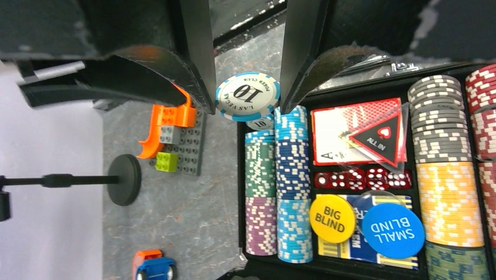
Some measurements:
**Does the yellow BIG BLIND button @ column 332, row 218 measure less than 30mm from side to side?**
No

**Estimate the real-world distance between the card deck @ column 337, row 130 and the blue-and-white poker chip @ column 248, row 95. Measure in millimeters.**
167mm

